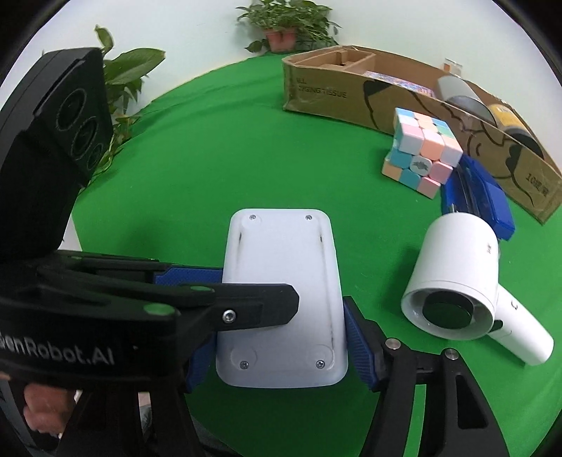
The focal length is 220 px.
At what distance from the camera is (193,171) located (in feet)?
0.75

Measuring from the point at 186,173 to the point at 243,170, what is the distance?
0.07 m

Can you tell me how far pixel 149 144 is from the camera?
307 millimetres

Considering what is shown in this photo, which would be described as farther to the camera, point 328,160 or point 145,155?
point 145,155

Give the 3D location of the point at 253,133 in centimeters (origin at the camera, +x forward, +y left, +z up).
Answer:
(25.6, 4.0, 14.3)

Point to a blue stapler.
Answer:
(478, 191)

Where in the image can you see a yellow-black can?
[509, 120]

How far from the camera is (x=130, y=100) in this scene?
50.0 centimetres

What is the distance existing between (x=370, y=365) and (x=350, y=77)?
0.28 metres

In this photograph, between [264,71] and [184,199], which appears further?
[264,71]

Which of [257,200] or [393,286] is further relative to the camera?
[257,200]

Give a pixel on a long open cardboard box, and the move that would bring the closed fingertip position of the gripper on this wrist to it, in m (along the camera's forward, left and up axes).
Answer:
(351, 95), offset (0.083, -0.081, 0.217)

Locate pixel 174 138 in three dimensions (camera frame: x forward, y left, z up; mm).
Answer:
(292, 177, 170)

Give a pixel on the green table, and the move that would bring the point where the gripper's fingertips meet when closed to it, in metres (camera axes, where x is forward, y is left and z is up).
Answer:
[217, 147], offset (0.120, 0.084, 0.158)

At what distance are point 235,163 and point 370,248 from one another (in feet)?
0.54

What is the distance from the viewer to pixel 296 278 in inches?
4.80

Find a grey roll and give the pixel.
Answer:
[460, 93]

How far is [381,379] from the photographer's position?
65 millimetres

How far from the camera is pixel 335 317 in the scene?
11.1cm

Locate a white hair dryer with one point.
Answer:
(463, 277)

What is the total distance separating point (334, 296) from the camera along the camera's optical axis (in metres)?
0.12

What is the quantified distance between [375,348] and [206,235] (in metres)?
0.15

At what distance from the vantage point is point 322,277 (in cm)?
12.2
